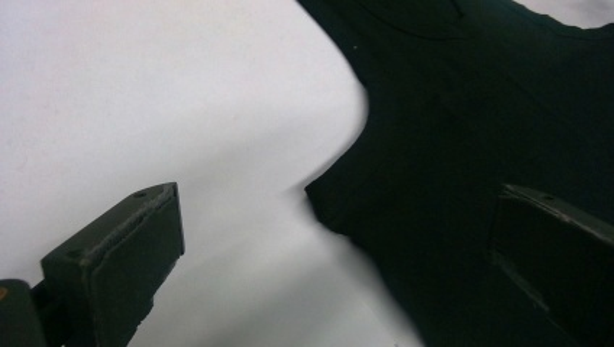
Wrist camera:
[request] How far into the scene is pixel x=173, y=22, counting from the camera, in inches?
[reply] ~7.3in
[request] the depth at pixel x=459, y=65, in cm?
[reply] ~22.1cm
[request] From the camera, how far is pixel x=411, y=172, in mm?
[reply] ~159mm
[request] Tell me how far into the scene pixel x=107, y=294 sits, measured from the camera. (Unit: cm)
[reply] ~5.8cm
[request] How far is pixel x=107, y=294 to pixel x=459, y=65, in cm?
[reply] ~24.0cm
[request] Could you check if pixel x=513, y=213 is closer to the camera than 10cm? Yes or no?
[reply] Yes
